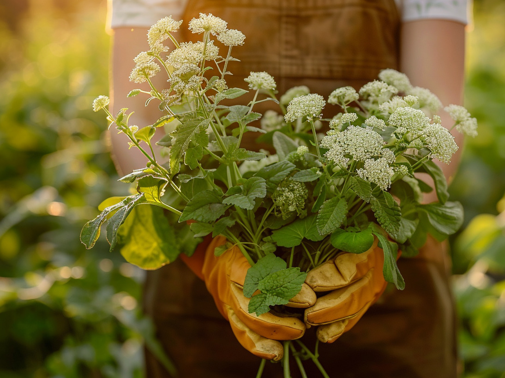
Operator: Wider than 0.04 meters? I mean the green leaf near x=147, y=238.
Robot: Yes.
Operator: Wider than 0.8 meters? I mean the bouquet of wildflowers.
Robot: No.
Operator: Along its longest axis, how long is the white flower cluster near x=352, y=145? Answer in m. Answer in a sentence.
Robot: Measured along its longest side, the white flower cluster near x=352, y=145 is about 0.060 meters.
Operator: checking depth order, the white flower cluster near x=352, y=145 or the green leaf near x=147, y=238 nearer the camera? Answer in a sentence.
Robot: Out of the white flower cluster near x=352, y=145 and the green leaf near x=147, y=238, closest to the camera is the white flower cluster.
